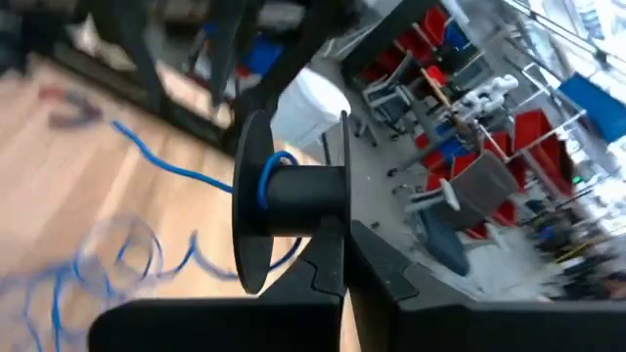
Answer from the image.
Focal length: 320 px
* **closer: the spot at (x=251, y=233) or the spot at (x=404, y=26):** spot at (x=251, y=233)
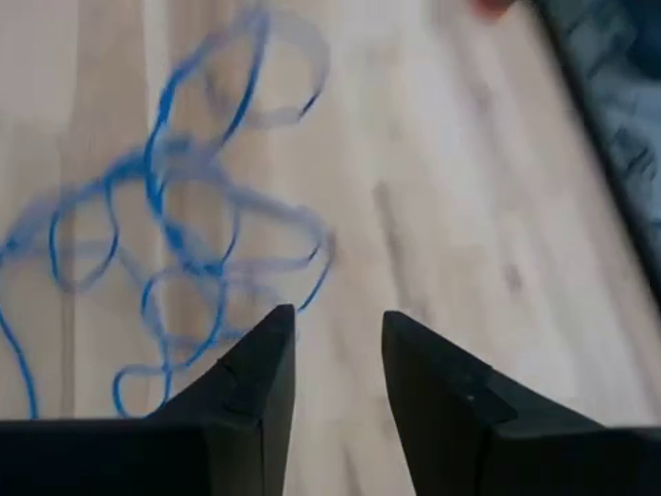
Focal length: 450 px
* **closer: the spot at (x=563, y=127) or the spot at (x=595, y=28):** spot at (x=563, y=127)
